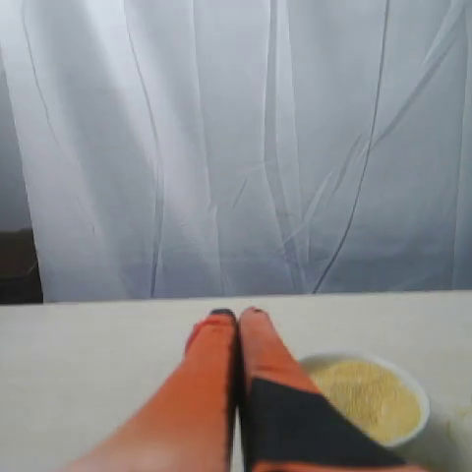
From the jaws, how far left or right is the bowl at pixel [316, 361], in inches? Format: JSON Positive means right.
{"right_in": 3.0}

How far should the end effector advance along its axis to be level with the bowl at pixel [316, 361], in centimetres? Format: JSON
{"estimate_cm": 28.0}

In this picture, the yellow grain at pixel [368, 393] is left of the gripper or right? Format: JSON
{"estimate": "right"}

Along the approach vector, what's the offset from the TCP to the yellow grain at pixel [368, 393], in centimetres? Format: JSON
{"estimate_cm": 23.6}

